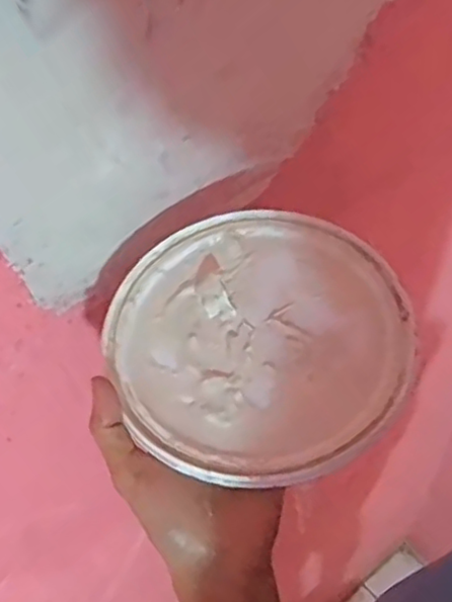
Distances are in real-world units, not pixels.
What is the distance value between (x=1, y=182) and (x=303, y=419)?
21.3cm

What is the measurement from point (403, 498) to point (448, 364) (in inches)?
17.27

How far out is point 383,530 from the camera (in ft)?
6.096

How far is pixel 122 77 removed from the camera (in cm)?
39.2

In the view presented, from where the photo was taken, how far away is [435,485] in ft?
5.638

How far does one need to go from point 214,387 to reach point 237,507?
0.229 feet

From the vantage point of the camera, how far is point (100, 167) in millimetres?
419

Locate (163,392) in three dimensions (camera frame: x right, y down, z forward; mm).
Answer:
(-36, 52, 387)

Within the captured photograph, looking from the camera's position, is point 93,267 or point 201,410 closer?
point 201,410

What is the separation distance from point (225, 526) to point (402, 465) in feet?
4.861

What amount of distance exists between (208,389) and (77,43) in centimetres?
19.8

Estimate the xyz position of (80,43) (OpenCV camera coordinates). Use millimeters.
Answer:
(-76, -134, 357)

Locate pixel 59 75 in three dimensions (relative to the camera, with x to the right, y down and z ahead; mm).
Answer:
(-88, -119, 361)

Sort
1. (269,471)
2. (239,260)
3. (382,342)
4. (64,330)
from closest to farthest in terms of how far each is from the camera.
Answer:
(269,471), (382,342), (239,260), (64,330)

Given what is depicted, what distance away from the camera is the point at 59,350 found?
49.1 centimetres

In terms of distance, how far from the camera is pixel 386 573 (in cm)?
223.2

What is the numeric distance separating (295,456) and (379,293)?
0.117m

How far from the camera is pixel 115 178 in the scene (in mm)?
433

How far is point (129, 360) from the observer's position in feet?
1.307

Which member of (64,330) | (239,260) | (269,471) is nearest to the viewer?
(269,471)

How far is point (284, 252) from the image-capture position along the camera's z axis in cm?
43.4

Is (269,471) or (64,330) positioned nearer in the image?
(269,471)

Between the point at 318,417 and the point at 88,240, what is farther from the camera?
the point at 88,240
